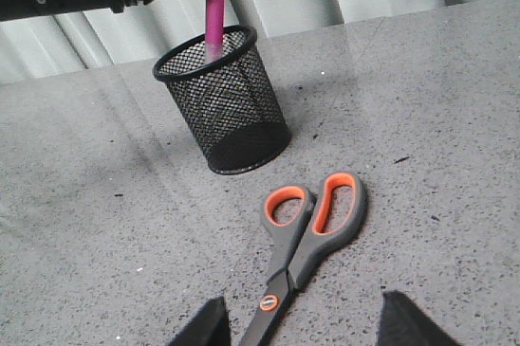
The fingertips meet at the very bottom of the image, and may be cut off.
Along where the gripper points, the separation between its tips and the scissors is 17 centimeters.
